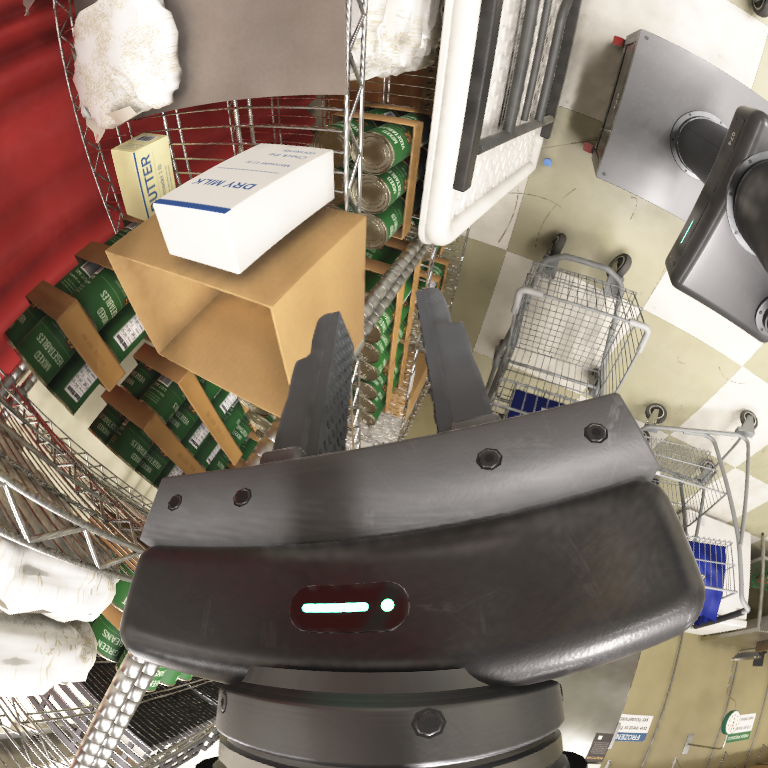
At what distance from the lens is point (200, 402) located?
0.702 meters

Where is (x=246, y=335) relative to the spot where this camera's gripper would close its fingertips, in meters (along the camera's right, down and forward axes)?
(-0.208, -0.046, 0.371)

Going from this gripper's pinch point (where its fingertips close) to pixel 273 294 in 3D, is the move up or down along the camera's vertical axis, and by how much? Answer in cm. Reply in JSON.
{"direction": "up", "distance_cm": 4.7}

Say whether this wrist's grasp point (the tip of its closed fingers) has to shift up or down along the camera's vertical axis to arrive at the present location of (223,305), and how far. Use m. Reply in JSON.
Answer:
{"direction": "up", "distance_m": 0.104}

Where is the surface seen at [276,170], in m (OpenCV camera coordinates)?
(-0.098, -0.194, 0.284)

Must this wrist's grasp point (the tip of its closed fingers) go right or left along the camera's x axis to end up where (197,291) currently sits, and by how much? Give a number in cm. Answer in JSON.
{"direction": "left", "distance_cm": 30.2}

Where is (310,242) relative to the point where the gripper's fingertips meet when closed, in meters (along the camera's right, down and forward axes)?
(-0.072, -0.112, 0.184)

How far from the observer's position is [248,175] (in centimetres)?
27.8

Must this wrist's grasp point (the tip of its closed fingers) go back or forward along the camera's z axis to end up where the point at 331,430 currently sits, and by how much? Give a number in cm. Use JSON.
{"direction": "back", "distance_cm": 4.4}

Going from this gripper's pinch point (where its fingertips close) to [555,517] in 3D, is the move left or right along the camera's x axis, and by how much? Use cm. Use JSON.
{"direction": "right", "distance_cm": 2.7}

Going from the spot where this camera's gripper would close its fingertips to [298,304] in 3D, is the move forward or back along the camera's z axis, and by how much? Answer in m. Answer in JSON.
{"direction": "forward", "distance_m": 0.166}

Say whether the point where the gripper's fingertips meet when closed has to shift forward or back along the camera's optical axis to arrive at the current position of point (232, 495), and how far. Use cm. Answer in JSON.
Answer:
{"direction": "back", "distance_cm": 8.0}

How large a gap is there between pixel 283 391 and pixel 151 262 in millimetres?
234

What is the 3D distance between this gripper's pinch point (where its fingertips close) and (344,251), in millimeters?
239

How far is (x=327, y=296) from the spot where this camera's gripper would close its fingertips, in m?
0.231

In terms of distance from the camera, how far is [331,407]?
0.112 meters

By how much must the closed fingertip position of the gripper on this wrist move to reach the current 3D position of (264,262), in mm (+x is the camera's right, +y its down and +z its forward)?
(-111, -86, 162)

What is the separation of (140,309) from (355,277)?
1.020 ft

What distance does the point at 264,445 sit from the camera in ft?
1.415

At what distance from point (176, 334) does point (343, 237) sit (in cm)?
34.7
